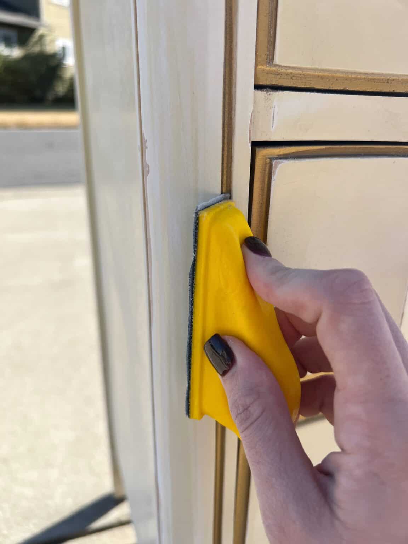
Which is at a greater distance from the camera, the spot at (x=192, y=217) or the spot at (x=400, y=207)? The spot at (x=400, y=207).
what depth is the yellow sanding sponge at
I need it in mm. Roughly 273 millimetres.
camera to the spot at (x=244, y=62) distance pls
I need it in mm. Roughly 255 millimetres.
